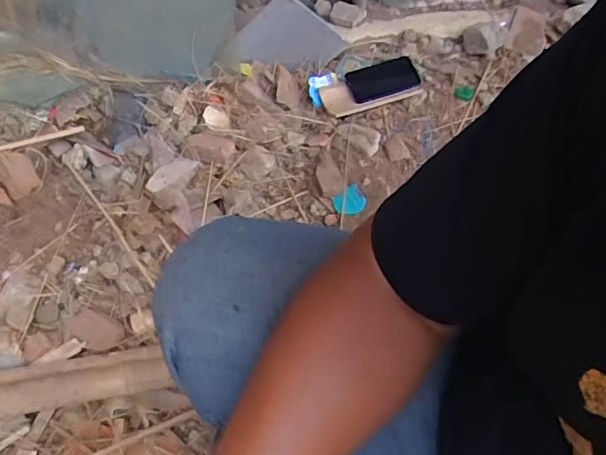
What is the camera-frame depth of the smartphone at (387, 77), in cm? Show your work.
Edges: (348, 90), (416, 69)
Actual span across the line of sight ≈ 14.4 cm
Span in the image = √((416 - 348)² + (90 - 69)²) = 71 px
Focal length ≈ 540 px
Distance from the camera = focal length × actual span / span in the image = 540 × 14.4 / 71 = 109.5 cm
